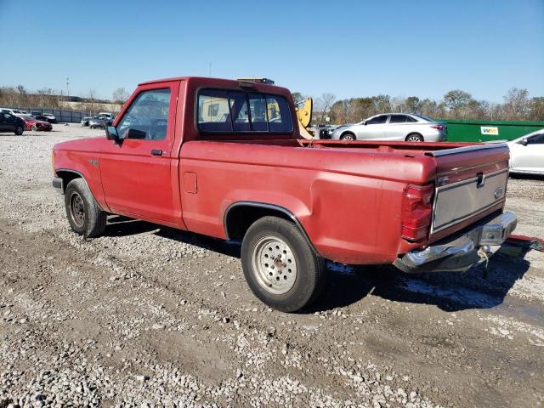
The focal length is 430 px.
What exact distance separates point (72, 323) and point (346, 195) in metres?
2.40

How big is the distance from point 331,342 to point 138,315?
1.61 meters

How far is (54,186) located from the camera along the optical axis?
6.01 meters

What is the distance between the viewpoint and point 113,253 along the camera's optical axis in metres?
5.16

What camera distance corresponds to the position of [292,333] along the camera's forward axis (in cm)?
335

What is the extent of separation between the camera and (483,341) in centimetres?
324

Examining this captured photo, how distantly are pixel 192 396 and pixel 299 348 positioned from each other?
34.4 inches

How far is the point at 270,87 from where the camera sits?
5.24 m

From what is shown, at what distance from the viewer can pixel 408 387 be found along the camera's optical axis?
2.70 m

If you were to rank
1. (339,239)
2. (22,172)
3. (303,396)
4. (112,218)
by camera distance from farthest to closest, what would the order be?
(22,172) > (112,218) > (339,239) > (303,396)

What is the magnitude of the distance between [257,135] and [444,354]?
3.05m

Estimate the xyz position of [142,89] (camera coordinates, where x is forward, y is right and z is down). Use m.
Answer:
(4.77, -1.44, -1.27)

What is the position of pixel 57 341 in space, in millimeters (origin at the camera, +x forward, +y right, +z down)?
(3193, -1593, 1019)

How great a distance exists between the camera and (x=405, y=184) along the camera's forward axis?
9.18 feet

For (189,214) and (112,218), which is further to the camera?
(112,218)

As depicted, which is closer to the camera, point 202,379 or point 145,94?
point 202,379

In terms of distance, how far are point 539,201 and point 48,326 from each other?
895cm

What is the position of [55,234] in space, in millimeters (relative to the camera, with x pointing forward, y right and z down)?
(5941, -2988, 417)

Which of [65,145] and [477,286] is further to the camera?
[65,145]

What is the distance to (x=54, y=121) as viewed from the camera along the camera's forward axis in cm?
5144

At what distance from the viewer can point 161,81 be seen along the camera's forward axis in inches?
177

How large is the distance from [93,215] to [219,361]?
3319 millimetres

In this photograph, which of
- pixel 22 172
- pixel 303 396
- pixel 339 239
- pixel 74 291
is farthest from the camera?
pixel 22 172
